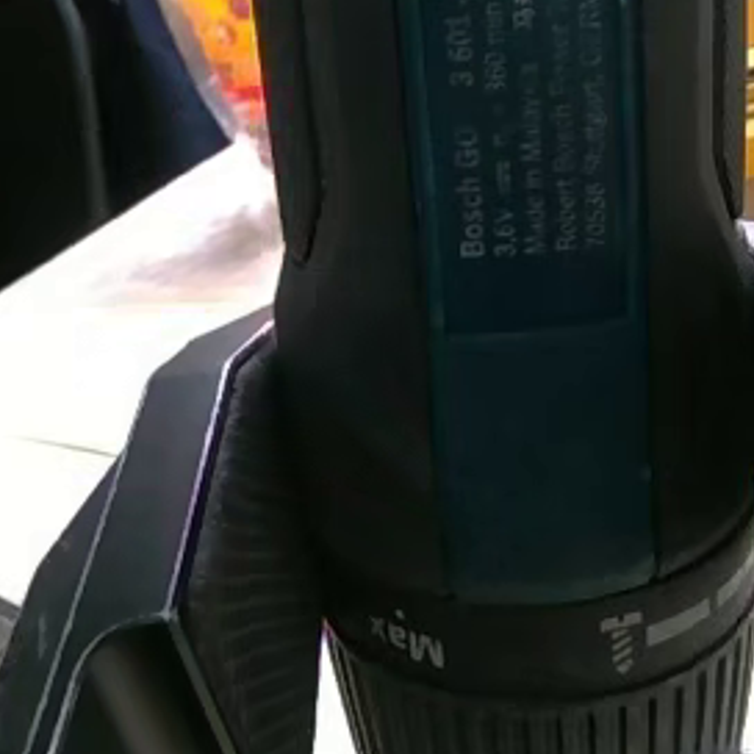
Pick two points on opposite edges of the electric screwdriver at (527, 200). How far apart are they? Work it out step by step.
Actual span ≈ 3.1 cm
Edges: (282, 204), (739, 197)
Span in the image = √((739 - 282)² + (204 - 197)²) = 457 px
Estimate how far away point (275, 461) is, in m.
0.079
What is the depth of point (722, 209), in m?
0.073
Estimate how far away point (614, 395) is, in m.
0.074
